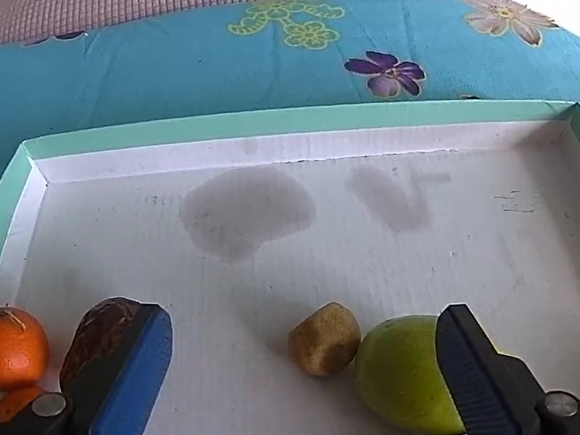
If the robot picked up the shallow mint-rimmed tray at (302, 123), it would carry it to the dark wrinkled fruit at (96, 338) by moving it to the left in the frame.
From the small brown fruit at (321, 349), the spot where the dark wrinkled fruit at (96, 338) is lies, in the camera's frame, 3.0 inches to the left, 0.1 inches up and 0.4 inches back.
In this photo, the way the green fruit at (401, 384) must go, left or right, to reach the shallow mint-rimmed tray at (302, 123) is left.
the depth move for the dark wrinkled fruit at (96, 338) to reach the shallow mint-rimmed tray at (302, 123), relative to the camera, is farther
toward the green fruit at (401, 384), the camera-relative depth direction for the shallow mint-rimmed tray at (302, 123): closer
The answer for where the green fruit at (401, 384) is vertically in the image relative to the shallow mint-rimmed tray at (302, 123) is down.
